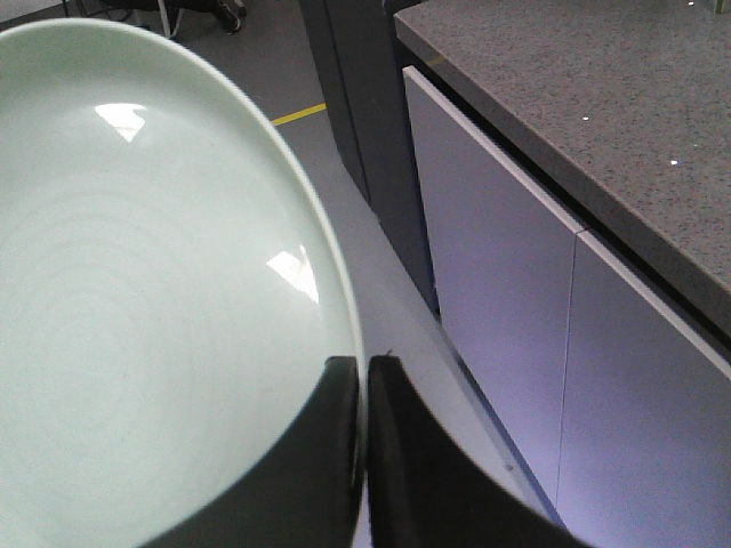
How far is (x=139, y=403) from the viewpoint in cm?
15.2

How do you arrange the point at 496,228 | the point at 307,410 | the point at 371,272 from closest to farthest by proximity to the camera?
the point at 307,410 < the point at 496,228 < the point at 371,272

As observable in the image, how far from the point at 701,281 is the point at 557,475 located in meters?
0.602

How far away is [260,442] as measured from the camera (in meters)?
0.142

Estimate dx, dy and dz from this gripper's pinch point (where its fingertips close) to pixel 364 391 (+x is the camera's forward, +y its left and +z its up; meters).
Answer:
(-0.020, 0.000, 0.006)

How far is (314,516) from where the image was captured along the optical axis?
6.3 centimetres

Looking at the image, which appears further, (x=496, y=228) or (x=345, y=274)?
(x=496, y=228)

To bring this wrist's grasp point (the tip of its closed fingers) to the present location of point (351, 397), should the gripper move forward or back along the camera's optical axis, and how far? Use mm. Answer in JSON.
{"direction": "back", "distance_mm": 25}

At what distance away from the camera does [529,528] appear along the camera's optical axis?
0.201 ft

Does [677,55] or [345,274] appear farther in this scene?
[677,55]

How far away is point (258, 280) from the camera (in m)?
0.147

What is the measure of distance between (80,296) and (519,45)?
2.244 ft

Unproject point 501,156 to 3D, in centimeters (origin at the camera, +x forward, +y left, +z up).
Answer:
(67.0, -16.4, 11.8)

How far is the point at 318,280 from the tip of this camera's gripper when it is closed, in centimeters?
3.5

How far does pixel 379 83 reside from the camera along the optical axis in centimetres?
114.1

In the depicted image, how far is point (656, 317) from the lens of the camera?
476 millimetres

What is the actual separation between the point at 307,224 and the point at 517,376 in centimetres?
83.9

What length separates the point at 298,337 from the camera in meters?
0.143

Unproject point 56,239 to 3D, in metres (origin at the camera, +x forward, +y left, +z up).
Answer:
(0.162, 0.088, 0.005)

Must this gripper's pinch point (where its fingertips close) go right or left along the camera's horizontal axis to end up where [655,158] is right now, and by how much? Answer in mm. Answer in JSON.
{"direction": "right", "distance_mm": 260}

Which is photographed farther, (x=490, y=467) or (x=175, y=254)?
(x=490, y=467)

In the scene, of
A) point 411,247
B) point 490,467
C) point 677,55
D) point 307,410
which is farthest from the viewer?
point 411,247

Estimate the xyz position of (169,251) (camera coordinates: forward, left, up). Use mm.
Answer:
(154, 53, 1)

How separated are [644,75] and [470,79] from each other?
0.189m

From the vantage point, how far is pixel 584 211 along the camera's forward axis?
1.846 feet

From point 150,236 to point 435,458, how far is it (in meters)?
0.109

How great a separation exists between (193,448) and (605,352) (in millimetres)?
532
